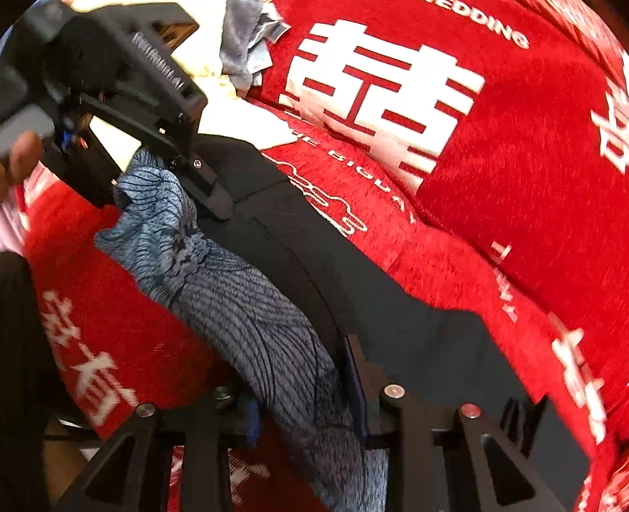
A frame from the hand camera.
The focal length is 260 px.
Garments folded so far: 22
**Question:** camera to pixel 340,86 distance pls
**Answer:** I'd say 16.2 inches.

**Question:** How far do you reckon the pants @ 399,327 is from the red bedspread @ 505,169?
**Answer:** Somewhere around 13.5 inches.

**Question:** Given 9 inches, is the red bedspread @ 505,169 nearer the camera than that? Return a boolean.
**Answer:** false

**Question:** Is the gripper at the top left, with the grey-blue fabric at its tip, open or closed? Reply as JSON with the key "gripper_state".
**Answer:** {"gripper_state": "closed"}

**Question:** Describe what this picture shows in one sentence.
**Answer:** Black grippers are handling a patterned grey-blue piece of fabric beside a black garment, on top of red bedding decorated with white characters.

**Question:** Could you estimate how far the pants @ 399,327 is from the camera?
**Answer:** The depth is 7.5 inches.

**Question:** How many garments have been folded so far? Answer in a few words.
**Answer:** 22 garments

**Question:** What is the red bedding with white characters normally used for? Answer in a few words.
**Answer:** Covering a bed

